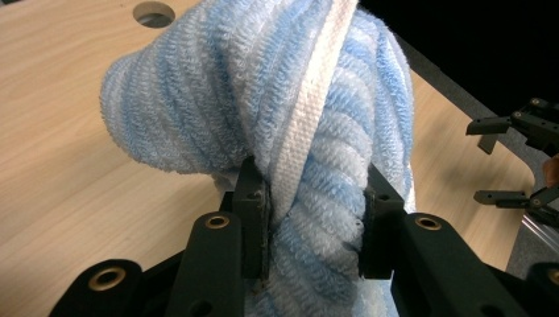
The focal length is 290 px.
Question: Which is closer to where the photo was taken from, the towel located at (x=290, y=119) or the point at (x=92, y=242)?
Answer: The towel located at (x=290, y=119)

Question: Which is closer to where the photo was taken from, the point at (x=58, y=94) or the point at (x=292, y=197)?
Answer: The point at (x=292, y=197)

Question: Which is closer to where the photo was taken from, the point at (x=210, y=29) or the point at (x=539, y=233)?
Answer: The point at (x=210, y=29)

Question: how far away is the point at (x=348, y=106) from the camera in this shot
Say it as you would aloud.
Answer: Eight centimetres

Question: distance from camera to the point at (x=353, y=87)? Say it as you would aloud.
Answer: Eight centimetres

